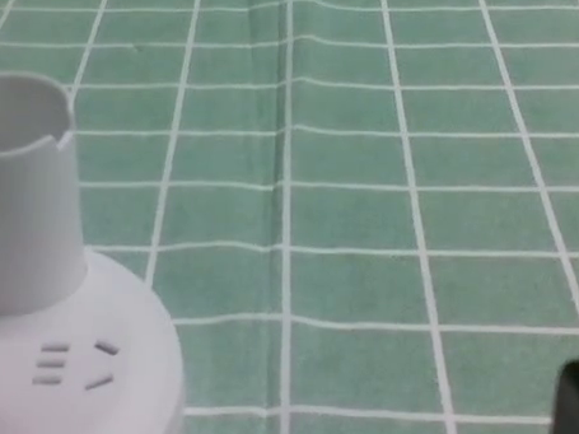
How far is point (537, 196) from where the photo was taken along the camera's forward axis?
43.1 cm

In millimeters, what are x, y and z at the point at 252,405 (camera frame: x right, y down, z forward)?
(-11, 57, 353)

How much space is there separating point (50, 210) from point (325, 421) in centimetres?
10.3

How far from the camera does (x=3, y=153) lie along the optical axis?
0.307 metres

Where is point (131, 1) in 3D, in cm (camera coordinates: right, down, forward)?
(-7.6, -10.4, 54.8)

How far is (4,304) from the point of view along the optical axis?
1.103 feet

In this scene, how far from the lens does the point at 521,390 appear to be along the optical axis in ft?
1.173

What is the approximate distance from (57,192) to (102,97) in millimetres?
169

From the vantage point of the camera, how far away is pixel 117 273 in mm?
358

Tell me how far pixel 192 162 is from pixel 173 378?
0.474ft

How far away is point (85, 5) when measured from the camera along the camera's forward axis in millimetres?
547

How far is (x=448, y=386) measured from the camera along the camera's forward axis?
0.359m

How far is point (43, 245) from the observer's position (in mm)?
329

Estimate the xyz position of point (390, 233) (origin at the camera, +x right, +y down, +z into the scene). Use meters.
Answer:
(0.036, 0.006, 0.417)

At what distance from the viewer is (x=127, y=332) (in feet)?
1.098
